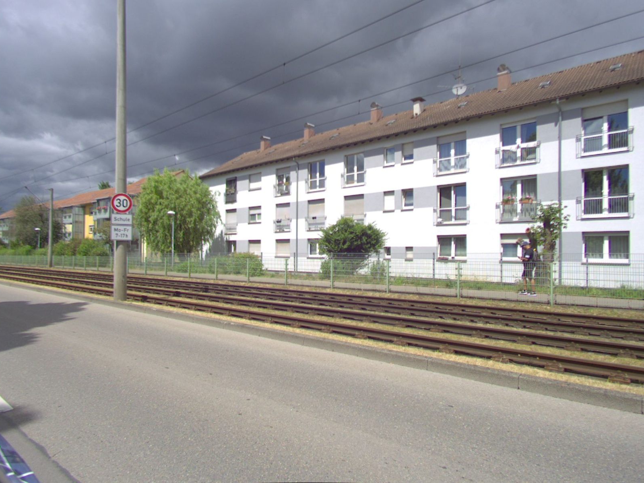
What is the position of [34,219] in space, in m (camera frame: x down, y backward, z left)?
(-2.54, -47.51, 34.82)

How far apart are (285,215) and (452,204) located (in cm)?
1344

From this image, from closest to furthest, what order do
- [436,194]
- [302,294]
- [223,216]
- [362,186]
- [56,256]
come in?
1. [302,294]
2. [436,194]
3. [362,186]
4. [223,216]
5. [56,256]

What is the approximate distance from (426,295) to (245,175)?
24667mm

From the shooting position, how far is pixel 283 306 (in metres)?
10.9

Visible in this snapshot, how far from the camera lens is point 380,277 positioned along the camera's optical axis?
1720cm

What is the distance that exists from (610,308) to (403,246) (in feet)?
47.2

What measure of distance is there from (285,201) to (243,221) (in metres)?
5.38

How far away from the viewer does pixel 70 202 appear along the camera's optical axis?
67.8m

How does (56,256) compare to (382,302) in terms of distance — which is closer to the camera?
(382,302)

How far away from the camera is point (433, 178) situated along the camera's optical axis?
909 inches

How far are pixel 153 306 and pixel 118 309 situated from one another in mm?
1510

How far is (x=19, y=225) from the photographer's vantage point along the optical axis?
158 ft

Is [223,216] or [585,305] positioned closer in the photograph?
[585,305]

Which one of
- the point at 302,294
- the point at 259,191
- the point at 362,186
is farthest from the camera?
the point at 259,191

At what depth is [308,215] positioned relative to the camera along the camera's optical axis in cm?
2962

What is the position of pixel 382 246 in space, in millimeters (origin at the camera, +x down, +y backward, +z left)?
(239, -21481, -3189)

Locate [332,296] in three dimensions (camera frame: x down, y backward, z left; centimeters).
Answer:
(184, -1377, -36)

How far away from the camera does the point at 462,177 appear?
2195cm

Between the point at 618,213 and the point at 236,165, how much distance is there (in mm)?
29597

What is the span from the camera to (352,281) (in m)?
18.1

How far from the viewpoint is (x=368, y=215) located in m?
26.0
